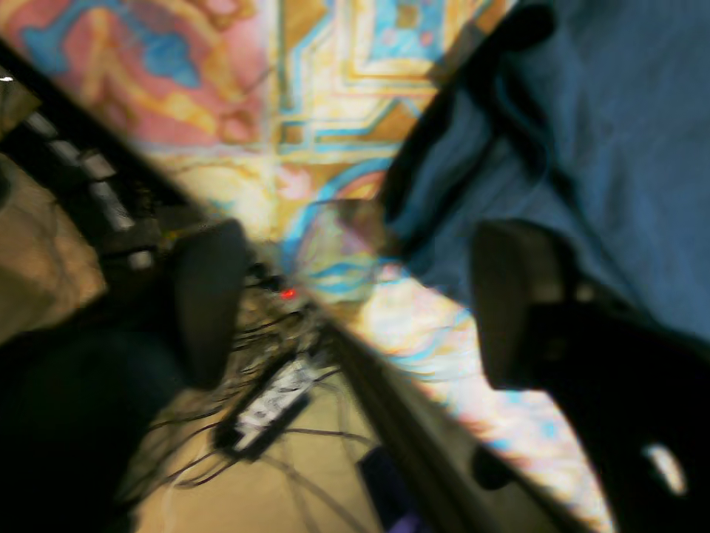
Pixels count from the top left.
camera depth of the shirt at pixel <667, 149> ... 18 cm
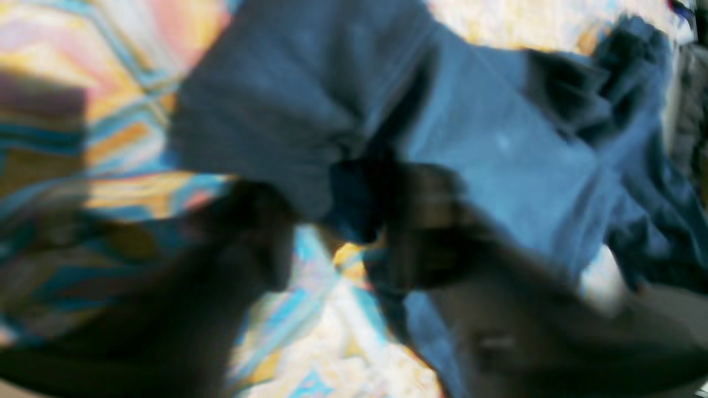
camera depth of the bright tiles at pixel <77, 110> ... 7 cm
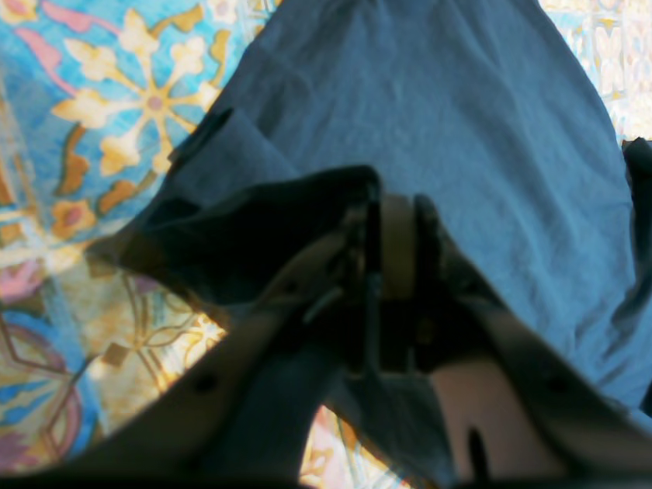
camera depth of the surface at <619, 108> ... 40 cm
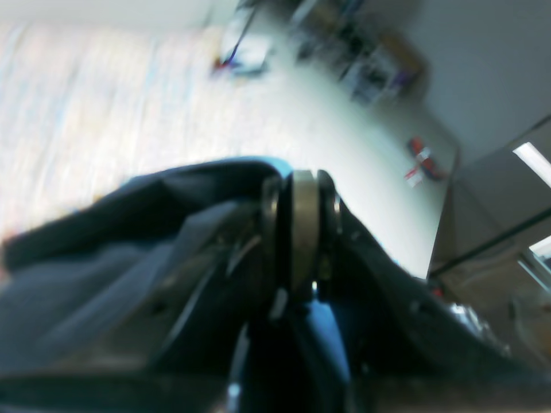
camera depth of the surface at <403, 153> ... 116 cm
